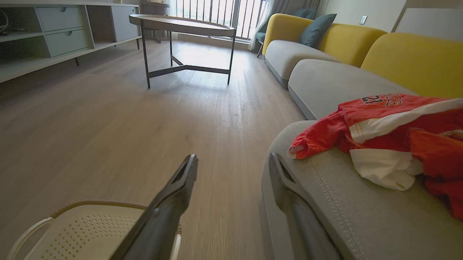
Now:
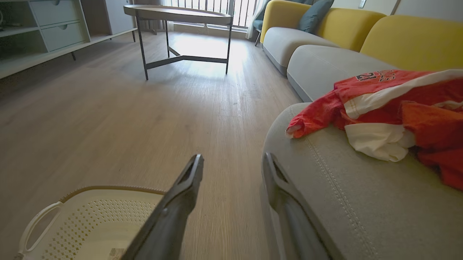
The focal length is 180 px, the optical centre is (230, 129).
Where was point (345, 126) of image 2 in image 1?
[351, 150]
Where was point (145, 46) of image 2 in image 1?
[149, 54]
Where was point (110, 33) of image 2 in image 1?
[115, 40]
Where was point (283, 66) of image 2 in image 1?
[284, 79]
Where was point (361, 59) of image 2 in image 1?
[363, 76]
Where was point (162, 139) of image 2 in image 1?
[160, 149]
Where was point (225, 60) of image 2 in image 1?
[228, 71]
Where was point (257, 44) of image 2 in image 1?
[259, 55]
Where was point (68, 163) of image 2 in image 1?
[63, 172]
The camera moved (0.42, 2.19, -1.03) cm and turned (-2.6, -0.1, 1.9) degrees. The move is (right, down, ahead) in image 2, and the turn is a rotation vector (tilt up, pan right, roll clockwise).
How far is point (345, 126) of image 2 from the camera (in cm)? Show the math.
Match in image 1: (351, 150)
Lens distortion: small
With the camera's turn undone = (351, 150) rotated by (2.6, 0.1, -1.9) degrees = (351, 138)
Shift in y = 138 - 126 = 12 px
Pixels from centre = 138 - 129 = 9 px
Depth = (focal length × move down - pixels from centre × move ahead) / shift = (180 × 2.19 - 9 × (-1.03)) / 12 = (394.2 - (-9.27)) / 12 = 403.47 / 12 = 33.6 cm
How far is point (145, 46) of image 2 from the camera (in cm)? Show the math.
Match in image 1: (149, 54)
Lens distortion: small
With the camera's turn undone = (149, 54) rotated by (2.6, 0.1, -1.9) degrees = (145, 47)
Shift in y = 47 - 46 = 1 px, too small to triangulate
Estimated depth ≈ 223.6 cm
